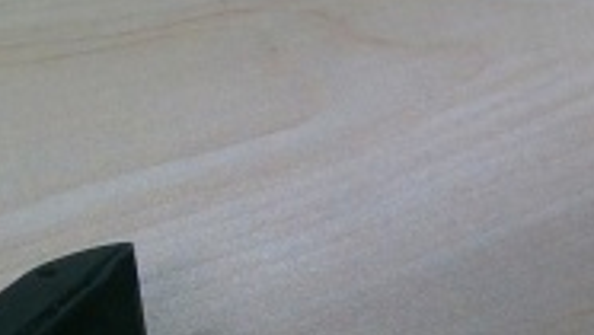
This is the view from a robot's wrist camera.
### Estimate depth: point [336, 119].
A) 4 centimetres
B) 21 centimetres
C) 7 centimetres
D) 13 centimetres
D) 13 centimetres

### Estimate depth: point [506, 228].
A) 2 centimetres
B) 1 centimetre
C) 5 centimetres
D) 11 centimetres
D) 11 centimetres

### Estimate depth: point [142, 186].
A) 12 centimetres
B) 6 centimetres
A) 12 centimetres

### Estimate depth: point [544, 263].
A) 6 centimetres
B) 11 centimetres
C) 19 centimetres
B) 11 centimetres

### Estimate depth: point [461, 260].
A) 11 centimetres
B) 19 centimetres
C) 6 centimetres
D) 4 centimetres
A) 11 centimetres

